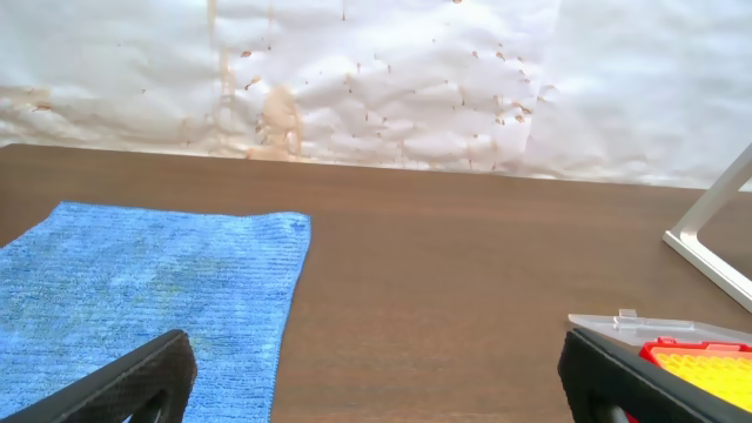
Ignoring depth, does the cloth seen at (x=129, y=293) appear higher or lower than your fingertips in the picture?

Higher

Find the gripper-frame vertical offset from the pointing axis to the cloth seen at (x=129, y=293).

Down 13.9cm

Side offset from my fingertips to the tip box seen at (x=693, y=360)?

Right 20.6cm

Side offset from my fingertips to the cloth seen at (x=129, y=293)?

Left 22.4cm

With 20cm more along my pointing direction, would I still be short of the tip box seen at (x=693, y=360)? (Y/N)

N

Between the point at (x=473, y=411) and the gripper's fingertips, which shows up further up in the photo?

The gripper's fingertips

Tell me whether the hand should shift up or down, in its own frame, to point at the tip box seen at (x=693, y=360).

Down

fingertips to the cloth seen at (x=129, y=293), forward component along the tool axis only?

~18.4cm

